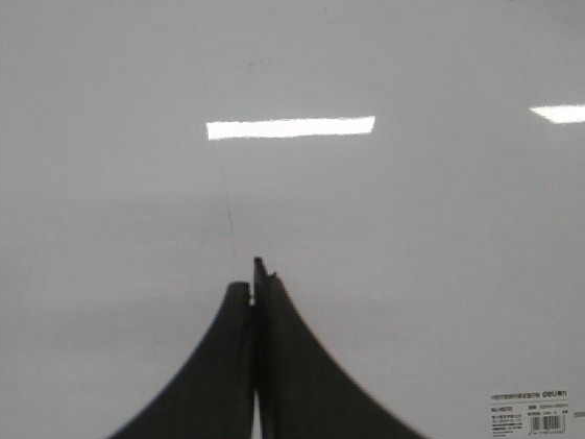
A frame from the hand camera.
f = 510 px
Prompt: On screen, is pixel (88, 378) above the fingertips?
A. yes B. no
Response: B

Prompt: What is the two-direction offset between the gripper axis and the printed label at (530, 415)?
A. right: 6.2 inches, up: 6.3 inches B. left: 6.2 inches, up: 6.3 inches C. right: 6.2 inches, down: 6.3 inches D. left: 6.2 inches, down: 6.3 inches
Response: C

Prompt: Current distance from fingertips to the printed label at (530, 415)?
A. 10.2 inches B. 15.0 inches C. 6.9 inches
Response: A

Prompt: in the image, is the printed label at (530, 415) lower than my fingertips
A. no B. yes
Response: B

